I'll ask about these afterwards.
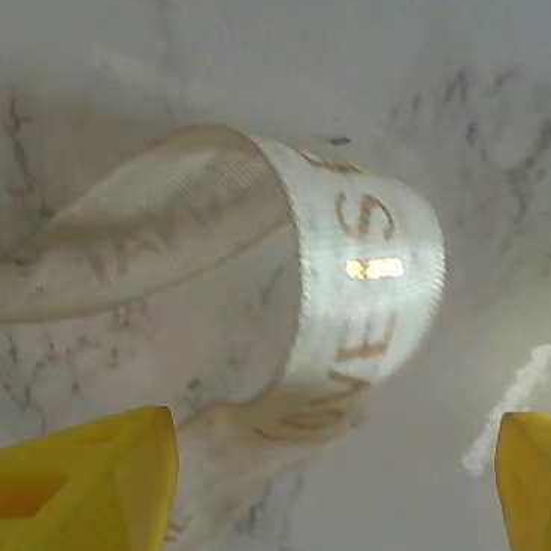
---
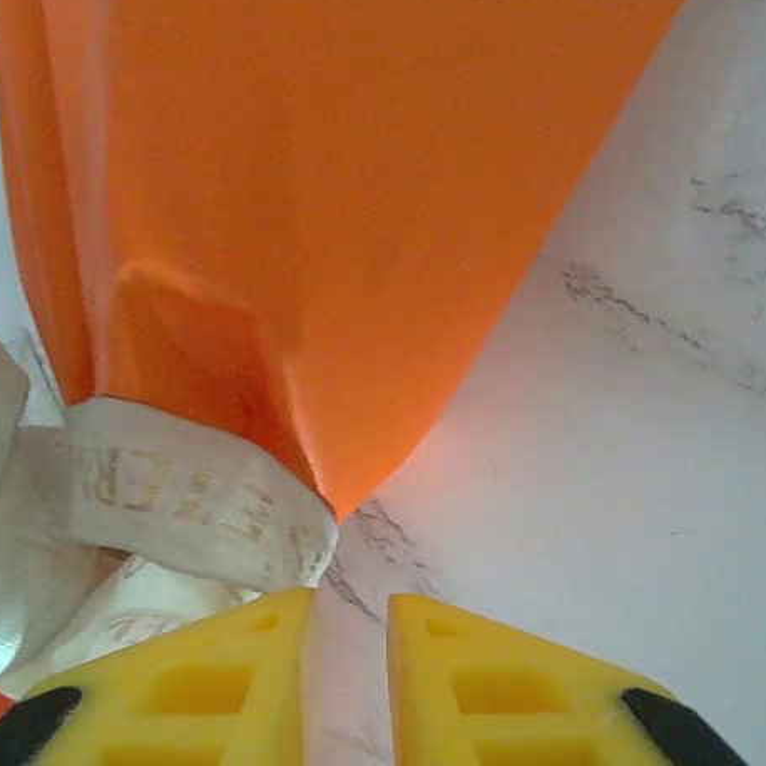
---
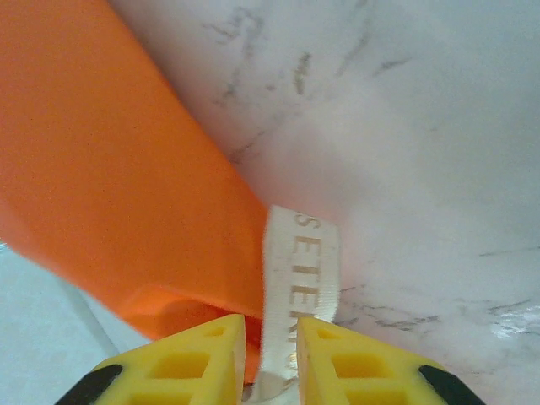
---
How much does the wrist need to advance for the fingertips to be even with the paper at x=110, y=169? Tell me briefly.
2.2 inches along the approach axis.
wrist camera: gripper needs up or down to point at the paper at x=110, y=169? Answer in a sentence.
Nudge it up.
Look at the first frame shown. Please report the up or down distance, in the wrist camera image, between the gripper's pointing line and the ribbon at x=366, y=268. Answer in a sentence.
Moving 1.3 inches up aligns it.
